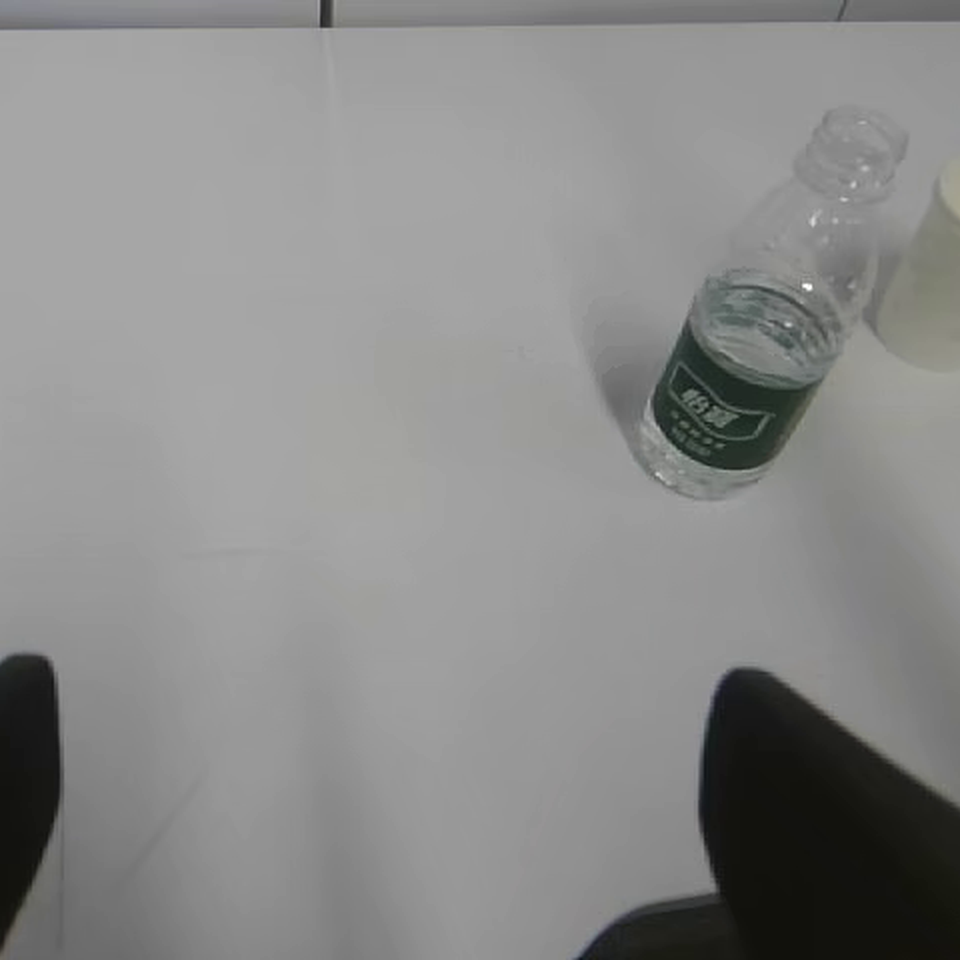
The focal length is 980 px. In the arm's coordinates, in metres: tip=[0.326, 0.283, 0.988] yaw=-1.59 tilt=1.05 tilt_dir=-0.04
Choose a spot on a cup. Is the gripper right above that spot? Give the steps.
Cup: at (959, 263)
Going straight down, the gripper lands: below the image
Offset right in the image ≈ 0.269 m
Offset up in the image ≈ 0.302 m
Image right, in the arm's axes = (cos(yaw), sin(yaw)) = (cos(-1.59), sin(-1.59)) = (-0.019, -1.000)
Image up, in the arm's axes = (-sin(yaw), cos(yaw)) = (1.000, -0.019)
Move = offset right × image right + offset up × image up = 0.269 × (-0.019, -1.000) + 0.302 × (1.000, -0.019) = (0.297, -0.275) m
Goal = tip + move = (0.326, 0.283) + (0.297, -0.275) = (0.623, 0.008) m
Length of the move = √(0.297² + (-0.275)²) = 0.405 m
Lined up (within 0.02 m)? 0.405 ≥ 0.02, so no
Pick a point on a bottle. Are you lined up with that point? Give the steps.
Bottle: at (745, 341)
Going straight down, the gripper lands: below the image
Offset right in the image ≈ 0.140 m
Offset up in the image ≈ 0.215 m
Image right, in the arm's axes = (cos(yaw), sin(yaw)) = (cos(-1.59), sin(-1.59)) = (-0.019, -1.000)
Image up, in the arm's axes = (-sin(yaw), cos(yaw)) = (1.000, -0.019)
Move = offset right × image right + offset up × image up = 0.140 × (-0.019, -1.000) + 0.215 × (1.000, -0.019) = (0.212, -0.144) m
Goal = tip + move = (0.326, 0.283) + (0.212, -0.144) = (0.538, 0.139) m
Length of the move = √(0.212² + (-0.144)²) = 0.256 m
Lined up (within 0.02 m)? 0.256 ≥ 0.02, so no
